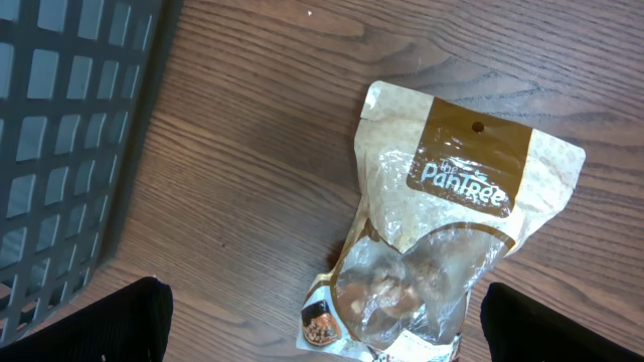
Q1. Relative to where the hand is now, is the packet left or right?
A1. right

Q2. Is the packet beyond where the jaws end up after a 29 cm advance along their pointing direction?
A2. No.

